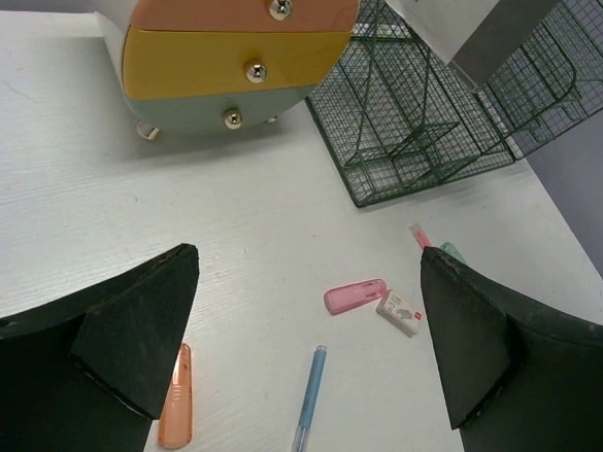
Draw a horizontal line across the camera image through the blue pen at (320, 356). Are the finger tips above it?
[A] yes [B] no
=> A
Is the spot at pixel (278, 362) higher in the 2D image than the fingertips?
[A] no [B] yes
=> A
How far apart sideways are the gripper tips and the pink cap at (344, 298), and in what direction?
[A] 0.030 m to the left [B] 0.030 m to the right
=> B
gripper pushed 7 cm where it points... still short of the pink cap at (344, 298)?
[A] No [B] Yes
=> B
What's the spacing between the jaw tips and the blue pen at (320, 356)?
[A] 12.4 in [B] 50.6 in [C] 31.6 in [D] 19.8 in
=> A
